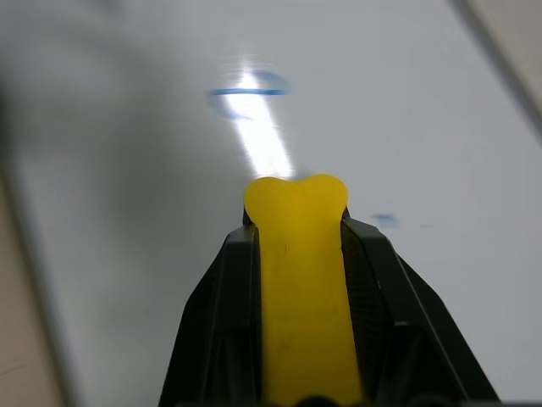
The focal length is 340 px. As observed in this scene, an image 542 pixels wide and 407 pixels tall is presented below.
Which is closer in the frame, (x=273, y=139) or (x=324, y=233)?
(x=324, y=233)

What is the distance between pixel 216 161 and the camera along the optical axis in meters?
0.131

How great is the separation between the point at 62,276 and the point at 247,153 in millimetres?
82

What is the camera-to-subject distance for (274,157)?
0.436 ft

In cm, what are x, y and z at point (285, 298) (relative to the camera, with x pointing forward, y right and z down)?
(8.0, 0.5, 2.3)

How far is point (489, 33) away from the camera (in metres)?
0.156

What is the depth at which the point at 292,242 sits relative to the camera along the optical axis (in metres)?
0.089

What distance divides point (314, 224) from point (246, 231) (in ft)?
0.062

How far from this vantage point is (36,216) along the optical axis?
124 mm

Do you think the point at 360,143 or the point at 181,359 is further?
the point at 360,143

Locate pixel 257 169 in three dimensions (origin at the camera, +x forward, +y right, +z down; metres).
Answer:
(0.132, -0.003, -0.013)

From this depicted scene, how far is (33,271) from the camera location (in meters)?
0.121

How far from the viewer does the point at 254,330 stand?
0.062 m

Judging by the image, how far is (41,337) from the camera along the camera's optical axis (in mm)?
117

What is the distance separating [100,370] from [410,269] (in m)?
0.107

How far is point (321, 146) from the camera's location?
0.135 meters

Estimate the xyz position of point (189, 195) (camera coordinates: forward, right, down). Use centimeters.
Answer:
(12.7, -2.9, -0.3)

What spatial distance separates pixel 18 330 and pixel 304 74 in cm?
14.5

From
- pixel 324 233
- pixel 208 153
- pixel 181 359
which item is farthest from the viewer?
pixel 208 153

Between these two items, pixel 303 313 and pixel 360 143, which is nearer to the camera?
pixel 303 313

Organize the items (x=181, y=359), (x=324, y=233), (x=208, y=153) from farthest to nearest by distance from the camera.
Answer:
(x=208, y=153) → (x=324, y=233) → (x=181, y=359)

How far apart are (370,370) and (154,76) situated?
129 mm
